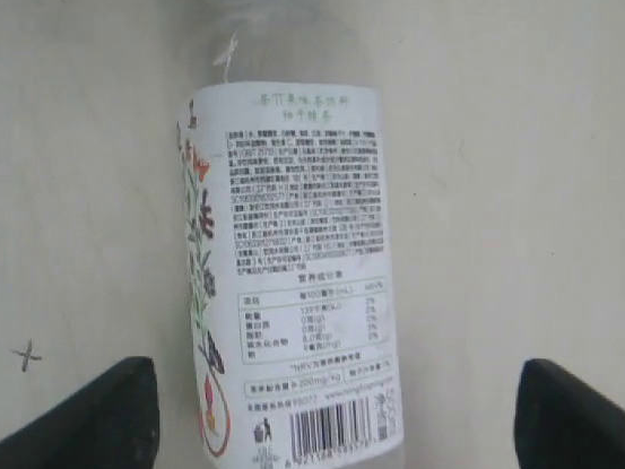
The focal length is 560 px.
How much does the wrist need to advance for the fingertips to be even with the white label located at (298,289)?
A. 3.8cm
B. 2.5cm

A.

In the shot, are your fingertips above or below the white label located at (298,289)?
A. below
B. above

A.

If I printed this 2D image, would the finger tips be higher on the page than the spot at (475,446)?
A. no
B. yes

B.

